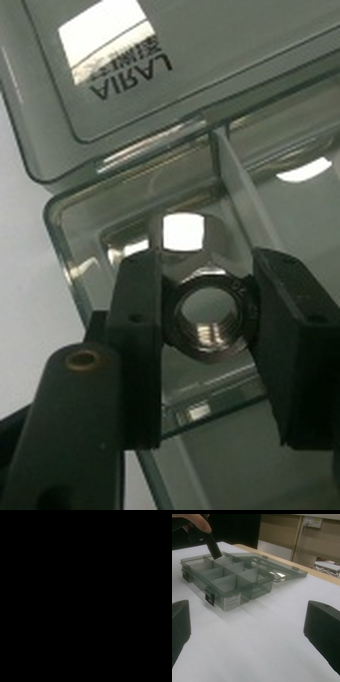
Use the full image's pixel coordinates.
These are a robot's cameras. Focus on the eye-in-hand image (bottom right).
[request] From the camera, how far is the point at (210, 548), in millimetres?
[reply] 341 millimetres
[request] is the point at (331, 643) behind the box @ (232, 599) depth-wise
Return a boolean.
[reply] false
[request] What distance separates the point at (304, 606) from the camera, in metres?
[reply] 0.314 metres
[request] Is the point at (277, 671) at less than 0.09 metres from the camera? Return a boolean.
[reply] false
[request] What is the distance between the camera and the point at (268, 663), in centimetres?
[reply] 20.0 centimetres
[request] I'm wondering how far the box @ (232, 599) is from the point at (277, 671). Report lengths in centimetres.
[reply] 13.2 centimetres
